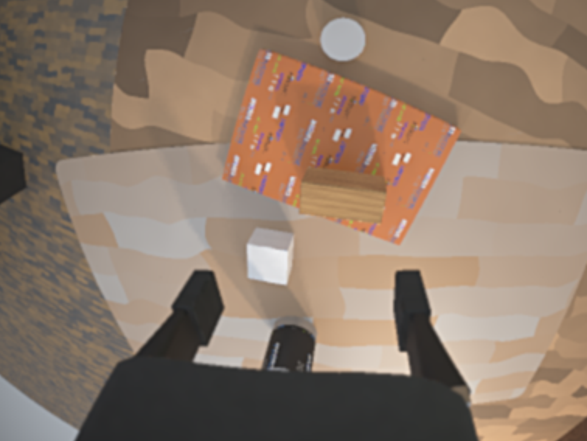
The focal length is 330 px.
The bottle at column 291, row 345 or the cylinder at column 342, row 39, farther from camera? bottle
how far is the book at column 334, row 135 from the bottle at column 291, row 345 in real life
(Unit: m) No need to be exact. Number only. 0.23
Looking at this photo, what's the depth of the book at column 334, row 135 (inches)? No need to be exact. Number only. 11
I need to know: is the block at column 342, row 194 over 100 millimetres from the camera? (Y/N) Y.
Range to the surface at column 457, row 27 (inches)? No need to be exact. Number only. 9
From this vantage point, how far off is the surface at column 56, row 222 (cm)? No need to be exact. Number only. 139
